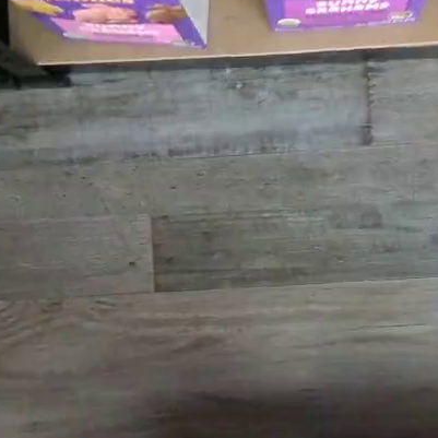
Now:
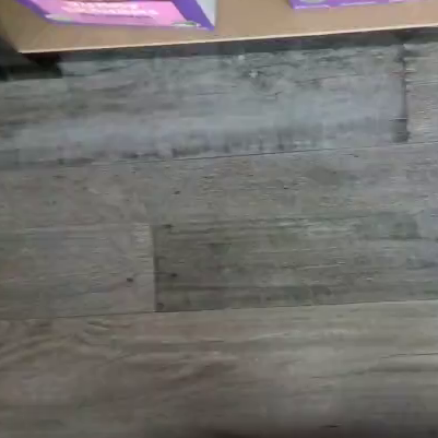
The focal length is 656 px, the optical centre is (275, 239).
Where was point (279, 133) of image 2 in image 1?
[261, 137]
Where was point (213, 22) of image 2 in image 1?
[205, 41]
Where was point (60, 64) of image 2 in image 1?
[70, 76]
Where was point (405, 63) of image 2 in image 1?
[369, 78]
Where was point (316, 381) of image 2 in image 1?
[294, 351]
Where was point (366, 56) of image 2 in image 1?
[335, 71]
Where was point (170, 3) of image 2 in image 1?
[171, 26]
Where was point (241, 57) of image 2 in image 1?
[229, 71]
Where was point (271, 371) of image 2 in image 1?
[255, 343]
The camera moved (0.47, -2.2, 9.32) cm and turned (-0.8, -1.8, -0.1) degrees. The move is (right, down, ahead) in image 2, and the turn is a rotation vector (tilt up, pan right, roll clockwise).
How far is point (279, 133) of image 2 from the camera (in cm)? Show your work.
Same point in image 1: (261, 137)
Lens distortion: small
With the camera's turn undone = (261, 137) rotated by (0.8, 1.8, 0.1) degrees = (282, 128)
Shift in y = 128 − 133 = -5 px, too small to triangulate
Depth by eye ≈ 60.7 cm
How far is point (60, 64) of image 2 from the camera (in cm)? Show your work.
Same point in image 1: (70, 76)
Lens distortion: small
With the camera's turn undone = (70, 76) rotated by (0.8, 1.8, 0.1) degrees = (92, 67)
Shift in x = 92 − 60 = 32 px
Pixels from centre = 92 − 275 = -183 px
Depth = (focal length × move right − pixels from centre × move ahead) / shift = (656 × 0.47 − (-183) × 9.32) / 32 = (308.32 − (-1705.56)) / 32 = 2013.88 / 32 = 62.9 cm
